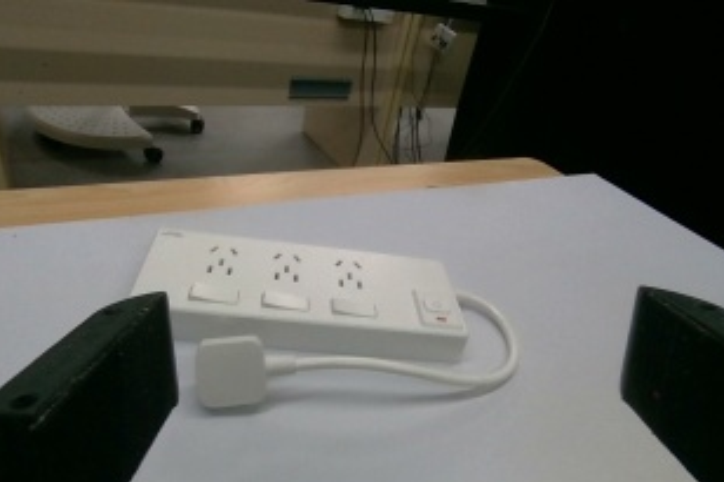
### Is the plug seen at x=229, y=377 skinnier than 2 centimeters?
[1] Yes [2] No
2

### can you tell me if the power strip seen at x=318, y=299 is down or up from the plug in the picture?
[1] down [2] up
2

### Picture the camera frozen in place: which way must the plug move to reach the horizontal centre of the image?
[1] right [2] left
1

